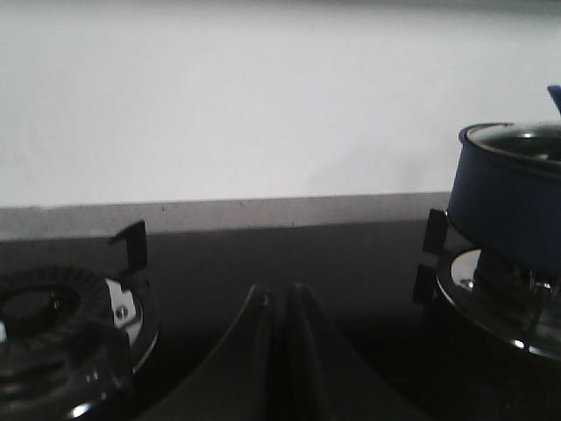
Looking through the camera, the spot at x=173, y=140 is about 54.3 centimeters away.
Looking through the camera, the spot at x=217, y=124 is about 54.7 centimeters away.
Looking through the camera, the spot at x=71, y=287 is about 33.7 centimeters away.
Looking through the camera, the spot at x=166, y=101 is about 52.1 centimeters away.
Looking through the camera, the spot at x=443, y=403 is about 29.0 centimeters away.
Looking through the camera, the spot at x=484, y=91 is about 60.1 centimeters away.
